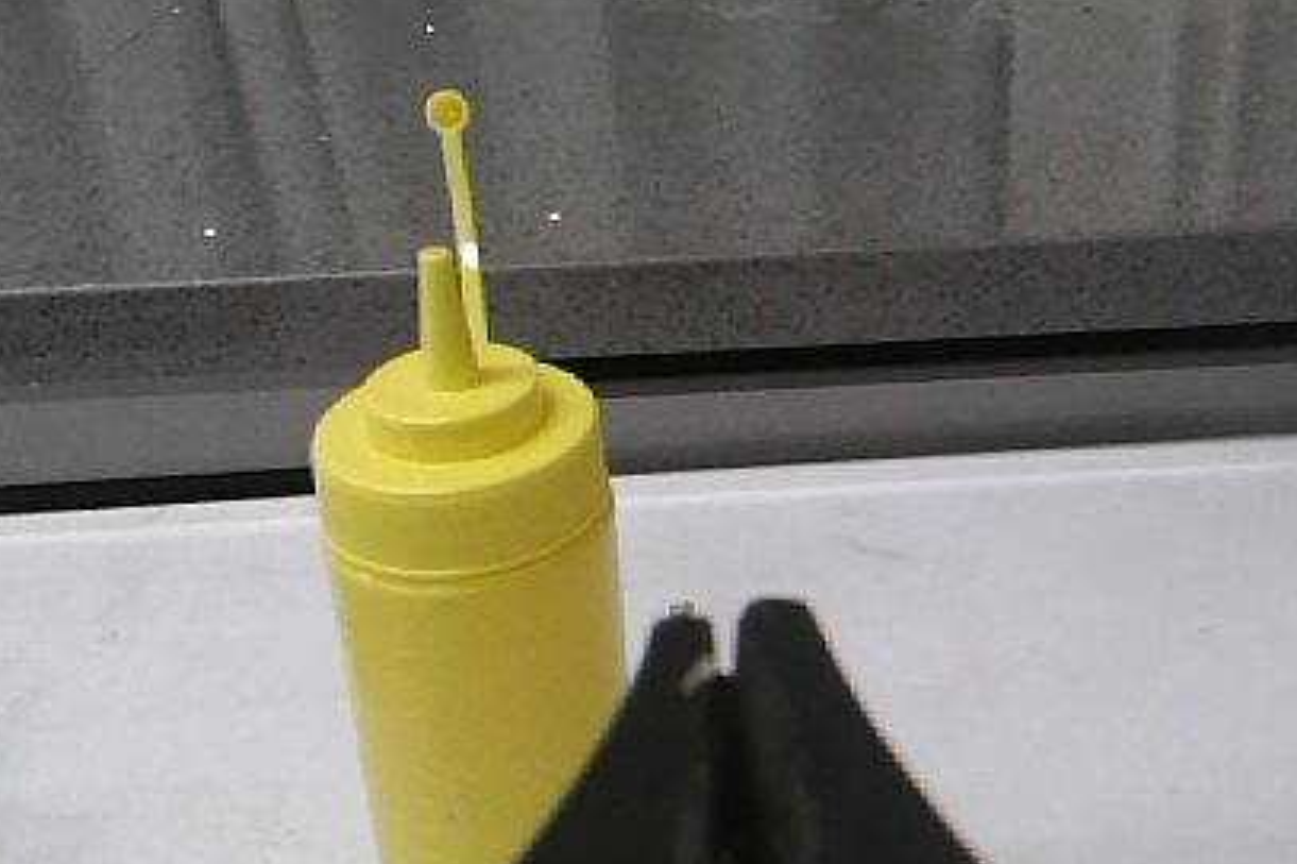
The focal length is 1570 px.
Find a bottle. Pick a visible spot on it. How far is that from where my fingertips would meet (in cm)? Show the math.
Where the fingertips would meet: at (769, 728), depth ≈ 11.7 cm
Bottle: at (460, 463), depth ≈ 32.2 cm
Forward = object depth - fingertip depth = 32.2 - 11.7 = 20.5 cm
Right of the fingertips ≈ -5.8 cm
Down from the fingertips ≈ 0.2 cm
Total distance = √(forward² + right² + down²) = √(20.5² + (-5.8)² + 0.2²) = 21.3 cm
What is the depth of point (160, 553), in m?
0.584
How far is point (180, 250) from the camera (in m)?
0.607
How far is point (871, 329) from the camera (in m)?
0.596
